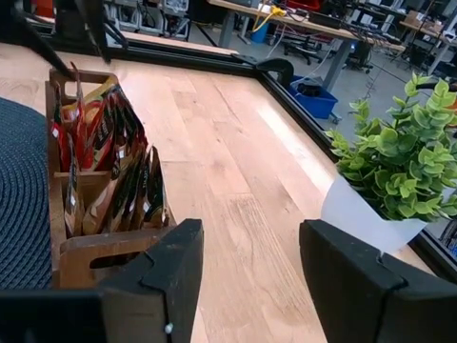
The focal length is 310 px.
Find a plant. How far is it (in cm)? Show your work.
Location: (405, 161)
Edge pixels: (388, 218), (436, 84)
Apparent span = √((436 - 388)² + (218 - 84)²) = 142 px
True span ≈ 10.7 cm
Depth = focal length · true span / apparent span = 310 · 10.7 / 142 = 23.4 cm
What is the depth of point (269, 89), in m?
0.616
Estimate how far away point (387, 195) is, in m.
0.239
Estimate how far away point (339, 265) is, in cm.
7.6
